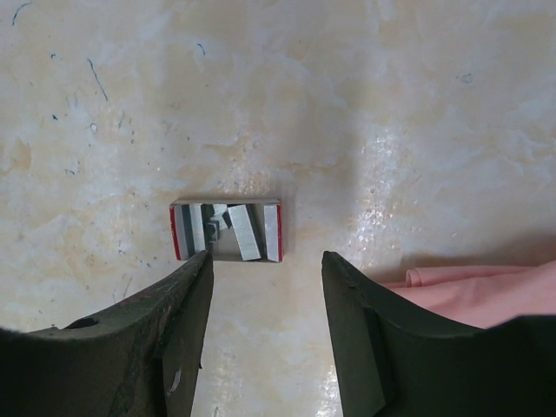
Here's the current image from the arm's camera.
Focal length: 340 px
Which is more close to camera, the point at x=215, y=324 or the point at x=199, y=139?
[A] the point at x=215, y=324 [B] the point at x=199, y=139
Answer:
B
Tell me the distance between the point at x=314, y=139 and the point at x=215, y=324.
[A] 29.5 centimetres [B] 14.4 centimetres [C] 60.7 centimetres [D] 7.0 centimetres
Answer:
B
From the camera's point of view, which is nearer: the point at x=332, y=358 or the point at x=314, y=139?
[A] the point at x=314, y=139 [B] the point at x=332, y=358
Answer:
A
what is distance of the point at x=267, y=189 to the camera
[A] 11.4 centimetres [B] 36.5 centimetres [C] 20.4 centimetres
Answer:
C
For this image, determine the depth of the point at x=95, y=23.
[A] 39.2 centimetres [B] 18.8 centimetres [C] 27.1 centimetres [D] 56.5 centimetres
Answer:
B
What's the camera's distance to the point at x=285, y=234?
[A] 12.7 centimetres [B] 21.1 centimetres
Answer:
B
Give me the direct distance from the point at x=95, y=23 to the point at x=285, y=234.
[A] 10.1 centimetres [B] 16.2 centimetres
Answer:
B
